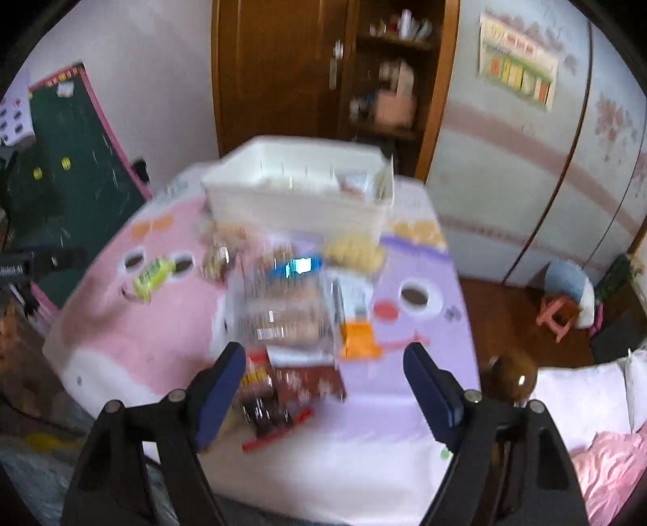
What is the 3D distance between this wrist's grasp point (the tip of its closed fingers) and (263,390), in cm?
10.6

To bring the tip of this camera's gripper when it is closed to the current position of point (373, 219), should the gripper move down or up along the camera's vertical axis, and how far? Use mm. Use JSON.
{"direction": "up", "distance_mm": 119}

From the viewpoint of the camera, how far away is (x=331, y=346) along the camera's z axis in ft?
0.808

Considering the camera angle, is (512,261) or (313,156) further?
(512,261)

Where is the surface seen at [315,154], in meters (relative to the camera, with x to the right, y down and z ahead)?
(-0.020, -0.280, 0.509)

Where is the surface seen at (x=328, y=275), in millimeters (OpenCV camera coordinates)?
(5, -4, 334)

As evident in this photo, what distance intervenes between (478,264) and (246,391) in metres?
1.409

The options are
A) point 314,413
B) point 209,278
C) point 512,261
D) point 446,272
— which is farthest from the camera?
point 512,261

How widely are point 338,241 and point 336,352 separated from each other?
162 mm

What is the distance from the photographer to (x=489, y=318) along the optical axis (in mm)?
1130

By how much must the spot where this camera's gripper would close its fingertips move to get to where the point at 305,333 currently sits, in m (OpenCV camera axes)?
(-0.019, 0.015, 0.100)

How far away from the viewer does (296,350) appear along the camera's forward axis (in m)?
0.232

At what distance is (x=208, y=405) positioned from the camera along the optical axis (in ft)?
0.229

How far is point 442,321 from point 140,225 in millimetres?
580

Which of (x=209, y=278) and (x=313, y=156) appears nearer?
(x=209, y=278)

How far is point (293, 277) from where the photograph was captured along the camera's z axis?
0.845ft

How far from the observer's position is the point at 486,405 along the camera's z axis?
63mm

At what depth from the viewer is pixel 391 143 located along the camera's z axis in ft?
4.202

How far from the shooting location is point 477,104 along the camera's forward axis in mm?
636

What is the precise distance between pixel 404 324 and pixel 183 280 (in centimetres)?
31.0

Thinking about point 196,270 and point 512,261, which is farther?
point 512,261

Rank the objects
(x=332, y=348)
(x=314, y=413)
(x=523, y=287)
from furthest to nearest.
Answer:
(x=523, y=287), (x=332, y=348), (x=314, y=413)

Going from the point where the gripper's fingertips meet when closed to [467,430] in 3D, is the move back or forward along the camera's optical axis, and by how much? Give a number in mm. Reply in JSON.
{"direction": "back", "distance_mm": 74}

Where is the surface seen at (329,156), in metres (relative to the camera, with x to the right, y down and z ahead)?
(0.013, -0.272, 0.506)

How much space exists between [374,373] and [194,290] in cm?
25.4

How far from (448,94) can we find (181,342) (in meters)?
1.067

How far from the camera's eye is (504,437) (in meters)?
0.053
